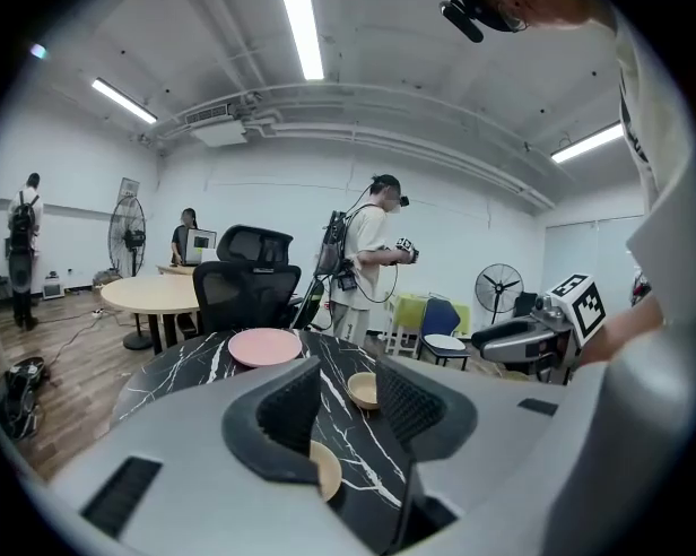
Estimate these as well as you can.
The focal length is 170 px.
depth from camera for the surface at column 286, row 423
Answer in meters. 0.07 m
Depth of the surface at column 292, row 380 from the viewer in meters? 0.08 m
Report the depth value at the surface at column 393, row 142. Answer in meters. 1.86 m
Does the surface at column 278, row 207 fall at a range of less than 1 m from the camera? Nope
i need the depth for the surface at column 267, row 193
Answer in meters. 2.35 m
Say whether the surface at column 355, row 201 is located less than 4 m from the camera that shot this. Yep
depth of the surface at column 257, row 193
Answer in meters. 2.35 m
